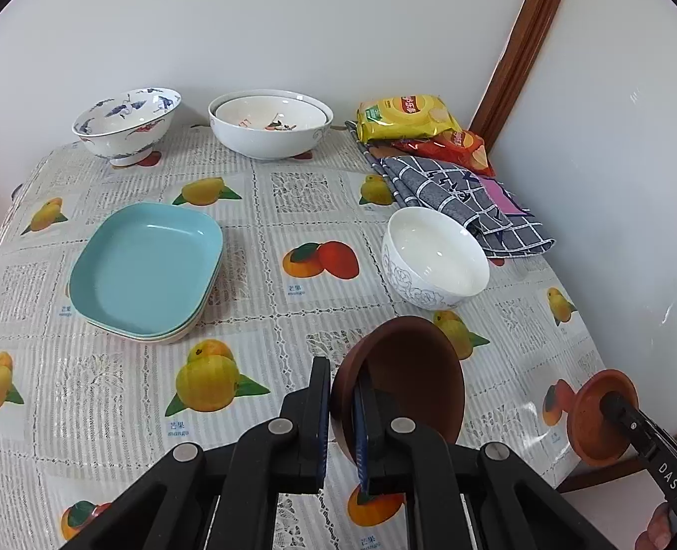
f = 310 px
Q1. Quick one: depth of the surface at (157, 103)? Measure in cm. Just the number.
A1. 39.2

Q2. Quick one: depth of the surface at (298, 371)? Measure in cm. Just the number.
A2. 24.8

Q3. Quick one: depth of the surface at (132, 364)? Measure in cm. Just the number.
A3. 21.0

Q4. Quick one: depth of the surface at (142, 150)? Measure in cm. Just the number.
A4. 35.4

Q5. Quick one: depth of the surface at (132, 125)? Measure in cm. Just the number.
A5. 39.2

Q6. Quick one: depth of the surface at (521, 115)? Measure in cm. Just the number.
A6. 56.7

